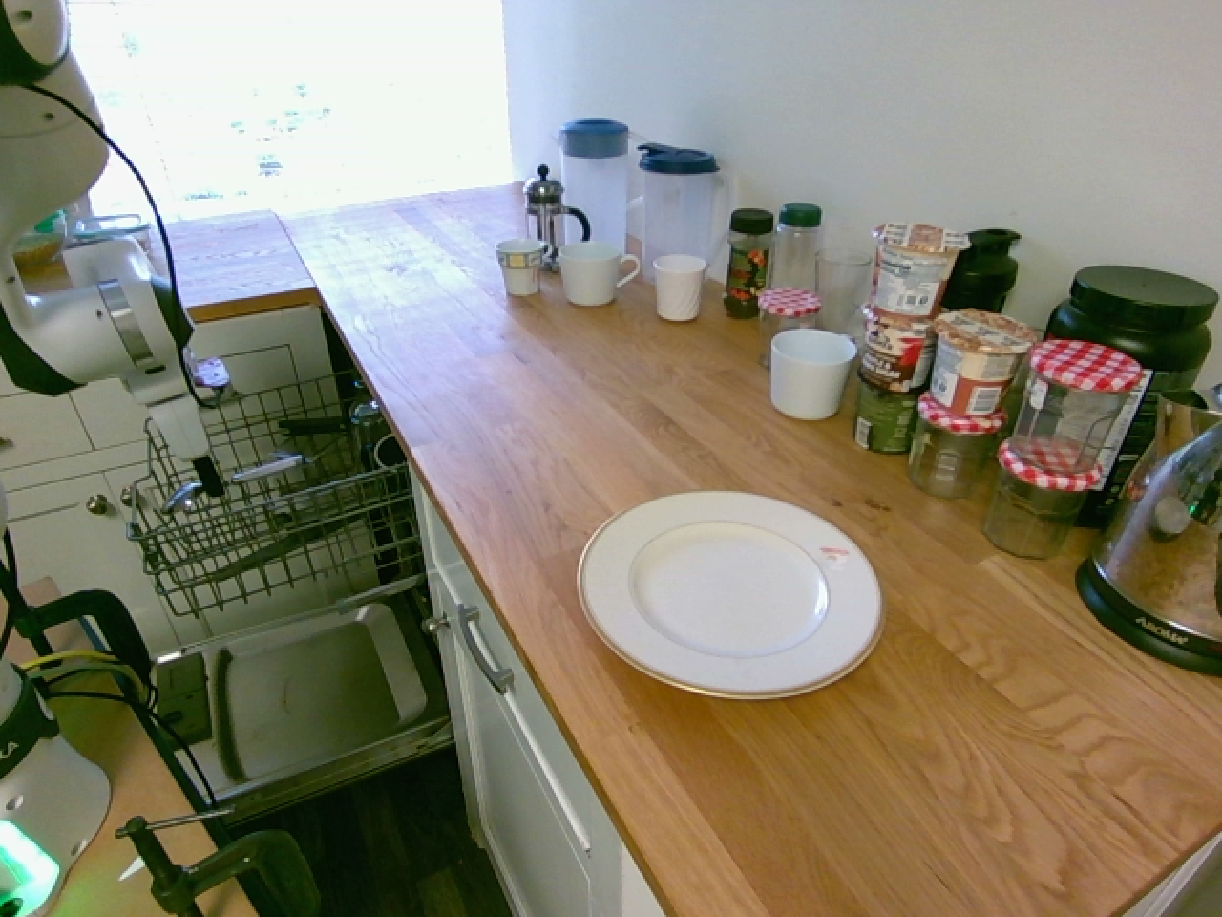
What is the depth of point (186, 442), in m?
0.893
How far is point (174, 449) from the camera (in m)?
0.890
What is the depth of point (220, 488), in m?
1.025
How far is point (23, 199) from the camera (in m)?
0.632
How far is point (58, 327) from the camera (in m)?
0.760
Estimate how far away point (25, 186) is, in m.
0.623
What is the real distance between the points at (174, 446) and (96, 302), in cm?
18.4
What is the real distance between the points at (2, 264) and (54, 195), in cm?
9.5
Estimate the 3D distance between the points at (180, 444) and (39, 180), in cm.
34.7
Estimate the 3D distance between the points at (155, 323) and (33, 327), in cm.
10.5
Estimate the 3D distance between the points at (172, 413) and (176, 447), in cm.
4.2
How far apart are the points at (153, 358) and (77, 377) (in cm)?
7.3
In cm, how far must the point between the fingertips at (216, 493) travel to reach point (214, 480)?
3.1
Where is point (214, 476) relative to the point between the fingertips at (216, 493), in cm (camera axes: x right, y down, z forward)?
1.1, -2.5, -2.6
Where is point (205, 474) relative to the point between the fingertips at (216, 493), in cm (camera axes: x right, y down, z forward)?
0.3, -2.8, -3.5
